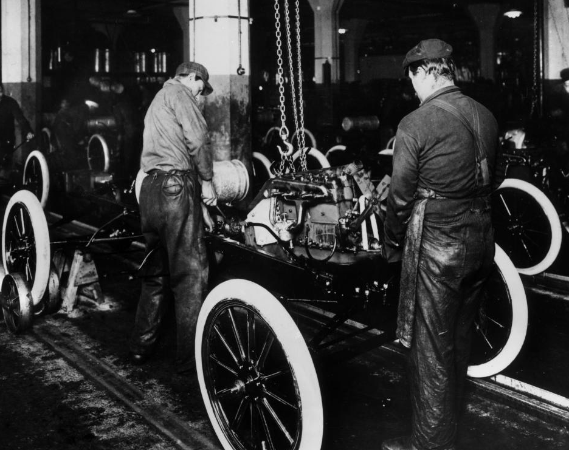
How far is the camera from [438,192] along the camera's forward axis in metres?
2.61

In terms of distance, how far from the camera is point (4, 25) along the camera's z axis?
39.2ft

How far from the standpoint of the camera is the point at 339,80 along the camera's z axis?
54.9 ft

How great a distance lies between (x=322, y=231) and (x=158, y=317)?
1188 millimetres

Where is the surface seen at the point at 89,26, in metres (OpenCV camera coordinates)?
(-6.40, -6.53, 20.55)

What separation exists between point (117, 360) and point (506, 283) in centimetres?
241

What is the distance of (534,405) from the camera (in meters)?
3.35

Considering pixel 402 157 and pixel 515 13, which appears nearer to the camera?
pixel 402 157

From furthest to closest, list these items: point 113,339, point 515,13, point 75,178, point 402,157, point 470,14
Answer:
point 470,14 > point 515,13 > point 75,178 > point 113,339 > point 402,157

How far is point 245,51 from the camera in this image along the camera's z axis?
20.5ft

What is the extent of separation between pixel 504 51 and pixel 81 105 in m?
15.4

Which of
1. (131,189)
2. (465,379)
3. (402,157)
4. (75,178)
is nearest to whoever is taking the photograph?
(402,157)

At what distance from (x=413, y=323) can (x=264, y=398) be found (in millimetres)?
699

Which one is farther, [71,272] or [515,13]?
[515,13]

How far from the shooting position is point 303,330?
462 cm

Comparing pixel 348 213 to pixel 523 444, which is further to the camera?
pixel 348 213

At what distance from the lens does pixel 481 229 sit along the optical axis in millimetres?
2679

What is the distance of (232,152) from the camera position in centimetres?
623

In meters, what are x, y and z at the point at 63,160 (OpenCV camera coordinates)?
(-3.49, -1.03, 9.92)

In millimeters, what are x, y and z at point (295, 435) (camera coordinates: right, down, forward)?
(43, 814, 2467)

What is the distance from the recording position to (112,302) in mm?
5224

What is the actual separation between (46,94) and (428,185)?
49.0ft

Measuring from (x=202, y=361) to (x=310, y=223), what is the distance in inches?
49.9
